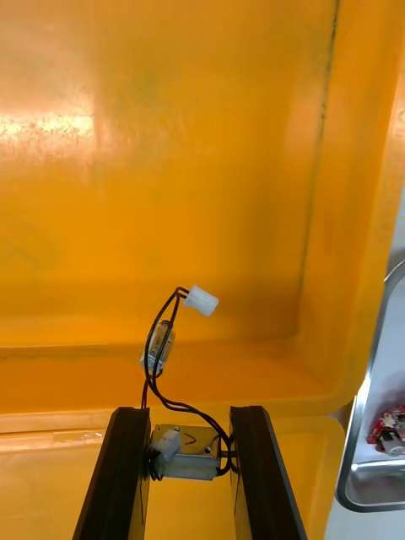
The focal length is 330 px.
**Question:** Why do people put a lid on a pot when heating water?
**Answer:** A lid keeps the heat in, so the water boils faster.

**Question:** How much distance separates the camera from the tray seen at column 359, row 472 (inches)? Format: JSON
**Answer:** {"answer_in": 13}

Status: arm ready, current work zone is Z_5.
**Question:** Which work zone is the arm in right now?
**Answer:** The arm is in work zone Z_5.

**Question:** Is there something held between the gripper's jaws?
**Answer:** Yes, there is.

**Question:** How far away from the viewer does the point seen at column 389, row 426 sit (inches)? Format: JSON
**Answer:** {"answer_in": 12}

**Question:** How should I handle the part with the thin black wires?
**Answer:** Gently, without tugging the wires.

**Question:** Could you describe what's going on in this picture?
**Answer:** A dark gripper is holding a small part with black wires and a white end piece above bright yellow-orange bins. At the right edge, a shiny metal tray with some red and silvery items sits on a pale surface.

